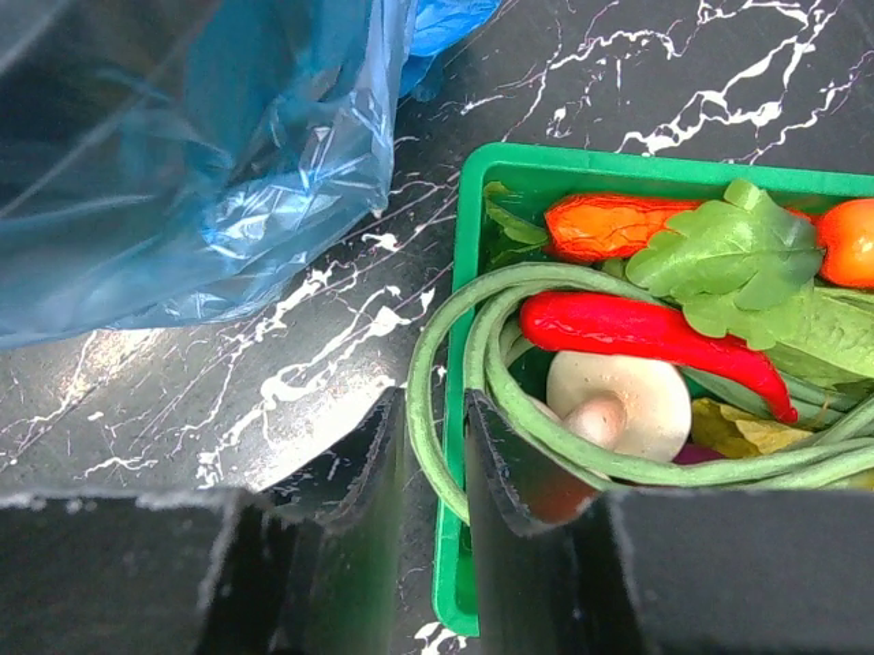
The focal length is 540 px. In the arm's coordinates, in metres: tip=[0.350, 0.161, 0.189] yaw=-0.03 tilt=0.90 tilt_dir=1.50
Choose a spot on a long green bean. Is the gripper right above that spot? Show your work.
Long green bean: pixel (426, 411)
Going straight down, the gripper lands at: (427, 382)
Offset right in the image ≈ 0.000 m
Offset up in the image ≈ -0.013 m
Image right, in the arm's axes = (cos(yaw), sin(yaw)) = (cos(-0.03), sin(-0.03)) = (1.000, -0.030)
Image up, in the arm's axes = (-sin(yaw), cos(yaw)) = (0.030, 1.000)
Move = offset right × image right + offset up × image up = 0.000 × (1.000, -0.030) + (-0.013) × (0.030, 1.000) = (0.000, -0.013) m
New position = tip + move = (0.350, 0.161) + (0.000, -0.013) = (0.350, 0.148) m
Length of the move = √(0.000² + (-0.013)²) = 0.013 m
Lined up (within 0.02 m)? 0.013 < 0.02, so yes
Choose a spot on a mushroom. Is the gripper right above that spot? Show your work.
Mushroom: pixel (622, 401)
Going straight down, the gripper lands at: (427, 382)
Offset right in the image ≈ 0.103 m
Offset up in the image ≈ -0.014 m
Image right, in the arm's axes = (cos(yaw), sin(yaw)) = (cos(-0.03), sin(-0.03)) = (1.000, -0.030)
Image up, in the arm's axes = (-sin(yaw), cos(yaw)) = (0.030, 1.000)
Move = offset right × image right + offset up × image up = 0.103 × (1.000, -0.030) + (-0.014) × (0.030, 1.000) = (0.103, -0.017) m
New position = tip + move = (0.350, 0.161) + (0.103, -0.017) = (0.453, 0.144) m
Length of the move = √(0.103² + (-0.017)²) = 0.104 m
Lined up (within 0.02 m)? 0.104 ≥ 0.02, so no
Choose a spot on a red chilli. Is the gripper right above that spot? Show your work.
Red chilli: pixel (628, 335)
Going straight down, the gripper lands at: (427, 382)
Offset right in the image ≈ 0.099 m
Offset up in the image ≈ 0.021 m
Image right, in the arm's axes = (cos(yaw), sin(yaw)) = (cos(-0.03), sin(-0.03)) = (1.000, -0.030)
Image up, in the arm's axes = (-sin(yaw), cos(yaw)) = (0.030, 1.000)
Move = offset right × image right + offset up × image up = 0.099 × (1.000, -0.030) + 0.021 × (0.030, 1.000) = (0.100, 0.018) m
New position = tip + move = (0.350, 0.161) + (0.100, 0.018) = (0.450, 0.179) m
Length of the move = √(0.100² + 0.018²) = 0.102 m
Lined up (within 0.02 m)? 0.102 ≥ 0.02, so no
